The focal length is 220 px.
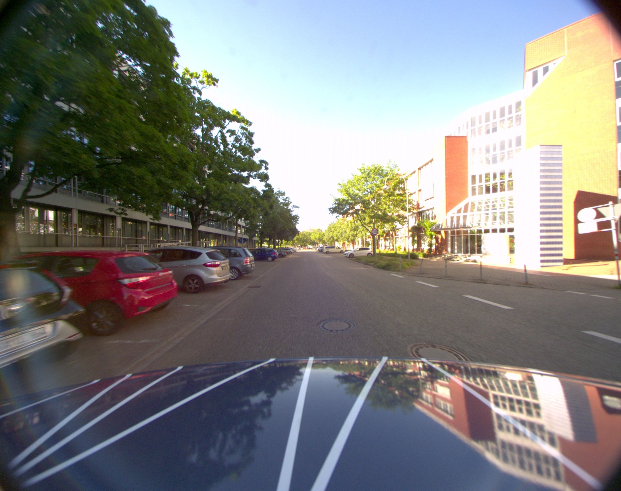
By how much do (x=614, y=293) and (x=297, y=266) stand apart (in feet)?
55.2

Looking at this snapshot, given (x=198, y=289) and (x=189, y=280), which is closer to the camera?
(x=198, y=289)

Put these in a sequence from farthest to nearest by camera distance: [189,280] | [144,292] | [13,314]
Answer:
[189,280] > [144,292] > [13,314]

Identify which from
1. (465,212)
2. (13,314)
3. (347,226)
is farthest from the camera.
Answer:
(347,226)

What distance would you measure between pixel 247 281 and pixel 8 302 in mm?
8628

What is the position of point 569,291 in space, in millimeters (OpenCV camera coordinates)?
(10215, 1727, 8631)

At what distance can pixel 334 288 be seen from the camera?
28.7 feet

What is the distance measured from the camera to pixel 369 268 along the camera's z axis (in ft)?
57.3

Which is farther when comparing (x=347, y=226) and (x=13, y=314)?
(x=347, y=226)

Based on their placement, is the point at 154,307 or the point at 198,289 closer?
the point at 154,307

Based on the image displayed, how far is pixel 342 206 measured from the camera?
2300cm

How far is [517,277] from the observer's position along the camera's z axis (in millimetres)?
11995

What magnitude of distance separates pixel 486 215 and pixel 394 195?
42.1ft

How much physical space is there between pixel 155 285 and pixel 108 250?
2078cm

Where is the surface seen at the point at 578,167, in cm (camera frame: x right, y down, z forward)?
(2123, -638, 1733)

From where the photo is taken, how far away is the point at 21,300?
106 inches

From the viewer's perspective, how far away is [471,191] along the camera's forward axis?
26903 millimetres

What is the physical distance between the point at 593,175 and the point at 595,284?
1351cm

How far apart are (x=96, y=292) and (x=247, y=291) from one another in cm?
521

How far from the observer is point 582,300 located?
7256mm

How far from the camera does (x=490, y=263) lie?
19209 mm

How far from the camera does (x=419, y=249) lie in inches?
1316

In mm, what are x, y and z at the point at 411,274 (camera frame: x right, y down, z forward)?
(6121, 1638, 13416)
